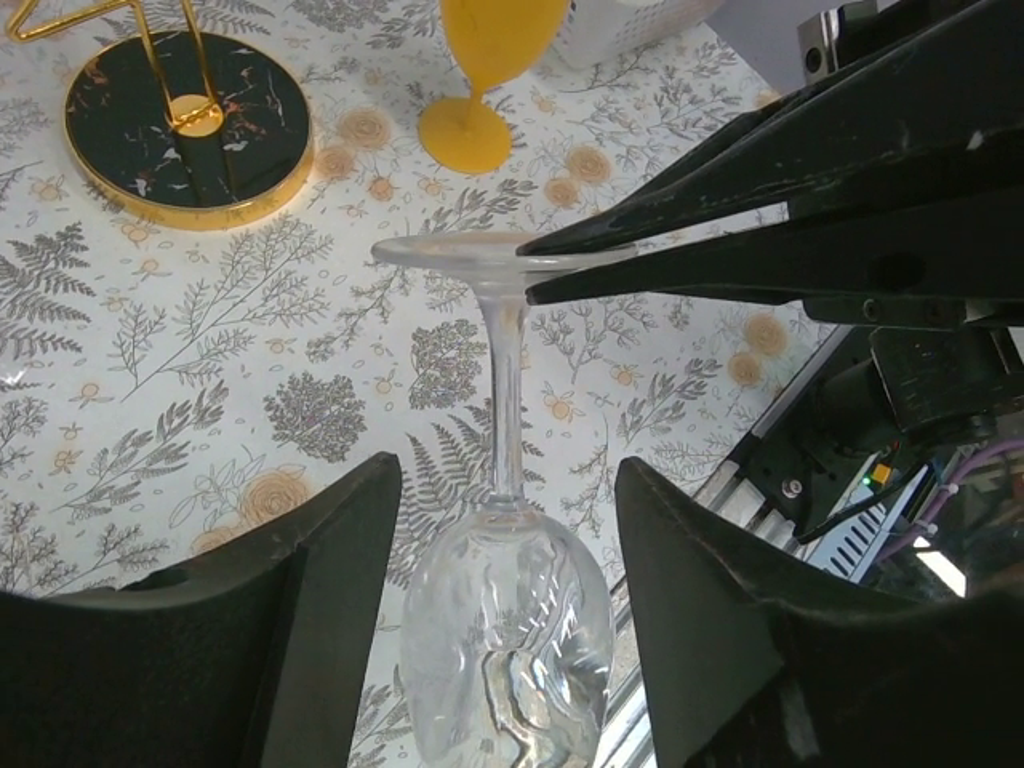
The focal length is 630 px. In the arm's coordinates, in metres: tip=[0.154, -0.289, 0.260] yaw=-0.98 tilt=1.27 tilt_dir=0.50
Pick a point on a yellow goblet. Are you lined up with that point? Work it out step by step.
Yellow goblet: at (496, 36)
Where the gripper would land if lowered vertically: (389, 574)
Error right in the image ≈ 0.027 m
Error up in the image ≈ 0.297 m
Image right, in the arm's axes = (cos(yaw), sin(yaw)) = (cos(-0.98), sin(-0.98)) = (0.557, -0.830)
Image up, in the arm's axes = (-sin(yaw), cos(yaw)) = (0.830, 0.557)
Move = error right · image right + error up · image up = 0.027 · (0.557, -0.830) + 0.297 · (0.830, 0.557) = (0.262, 0.143) m
Target = tip + move = (0.154, -0.289) + (0.262, 0.143) = (0.416, -0.146) m
Length of the move = √(0.262² + 0.143²) = 0.298 m
Lined up (within 0.02 m)? 0.298 ≥ 0.02, so no
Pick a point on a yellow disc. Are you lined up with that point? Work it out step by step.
Yellow disc: at (464, 135)
Where the gripper would land if lowered vertically: (389, 574)
Error right in the image ≈ 0.033 m
Error up in the image ≈ 0.337 m
Image right, in the arm's axes = (cos(yaw), sin(yaw)) = (cos(-0.98), sin(-0.98)) = (0.557, -0.830)
Image up, in the arm's axes = (-sin(yaw), cos(yaw)) = (0.830, 0.557)
Move = error right · image right + error up · image up = 0.033 · (0.557, -0.830) + 0.337 · (0.830, 0.557) = (0.298, 0.160) m
Target = tip + move = (0.154, -0.289) + (0.298, 0.160) = (0.452, -0.129) m
Length of the move = √(0.298² + 0.160²) = 0.338 m
Lined up (within 0.02 m)? 0.338 ≥ 0.02, so no
